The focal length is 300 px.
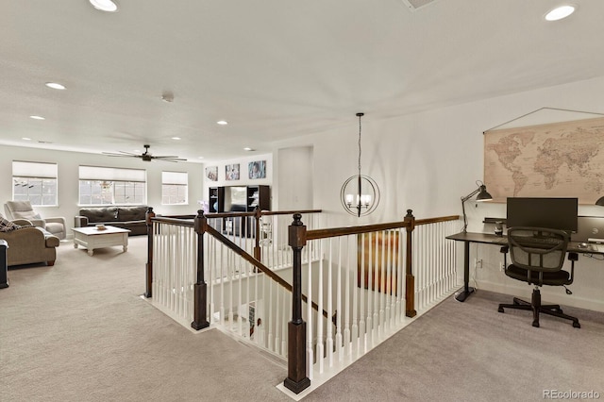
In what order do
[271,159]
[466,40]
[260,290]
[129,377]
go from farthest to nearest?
[271,159] → [260,290] → [466,40] → [129,377]

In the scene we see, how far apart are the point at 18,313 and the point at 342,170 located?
4.84m

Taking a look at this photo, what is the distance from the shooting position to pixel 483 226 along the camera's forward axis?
407 cm

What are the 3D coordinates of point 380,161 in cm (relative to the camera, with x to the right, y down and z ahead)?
(134, -67, 516)

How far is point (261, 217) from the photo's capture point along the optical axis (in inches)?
199

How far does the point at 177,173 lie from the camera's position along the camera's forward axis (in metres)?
11.0

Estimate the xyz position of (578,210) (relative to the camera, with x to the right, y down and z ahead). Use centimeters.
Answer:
(307, 11, 338)

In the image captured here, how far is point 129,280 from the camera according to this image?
14.9ft

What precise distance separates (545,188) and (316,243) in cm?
356

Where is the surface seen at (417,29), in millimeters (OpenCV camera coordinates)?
(912, -1352, 2398)

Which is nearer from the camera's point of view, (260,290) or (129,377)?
(129,377)

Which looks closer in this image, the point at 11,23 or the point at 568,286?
the point at 11,23

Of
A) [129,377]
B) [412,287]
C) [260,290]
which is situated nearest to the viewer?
[129,377]

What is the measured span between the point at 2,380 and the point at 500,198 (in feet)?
16.7

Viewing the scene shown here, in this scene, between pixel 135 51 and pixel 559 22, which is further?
pixel 135 51

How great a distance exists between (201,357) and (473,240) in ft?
9.90

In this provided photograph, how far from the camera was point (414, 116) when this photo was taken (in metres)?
4.71

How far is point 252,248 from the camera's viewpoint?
16.5 ft

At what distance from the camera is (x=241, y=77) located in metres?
3.36

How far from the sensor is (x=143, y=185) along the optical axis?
10188mm

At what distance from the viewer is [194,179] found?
37.3 feet

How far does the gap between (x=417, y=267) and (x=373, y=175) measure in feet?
7.44

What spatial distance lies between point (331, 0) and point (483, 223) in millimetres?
3425
